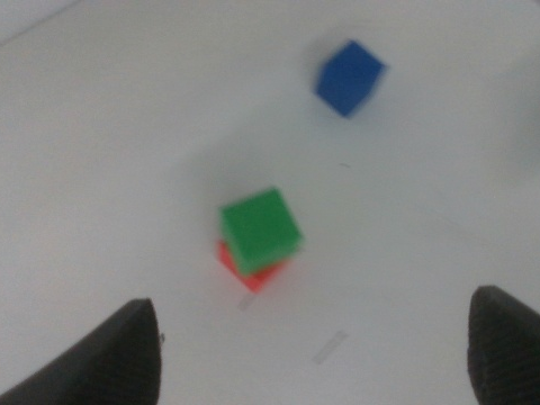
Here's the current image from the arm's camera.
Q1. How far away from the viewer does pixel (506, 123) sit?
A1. The camera is 58.5 cm from pixel (506, 123).

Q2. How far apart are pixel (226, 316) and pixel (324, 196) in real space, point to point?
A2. Close to 15.9 cm.

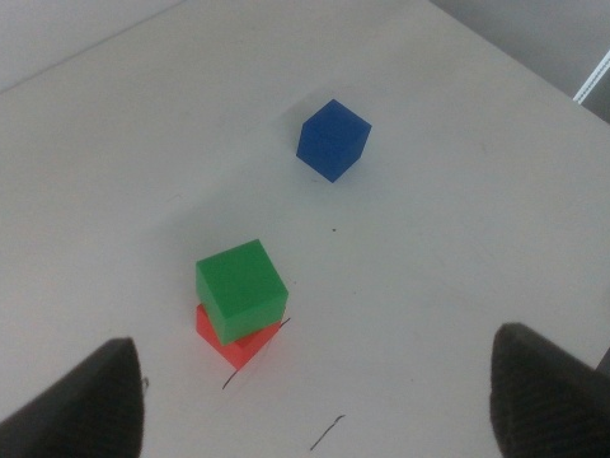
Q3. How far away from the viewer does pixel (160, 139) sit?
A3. The camera is 62.2 cm from pixel (160, 139).

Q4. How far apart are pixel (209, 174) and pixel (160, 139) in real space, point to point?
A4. Close to 7.1 cm.

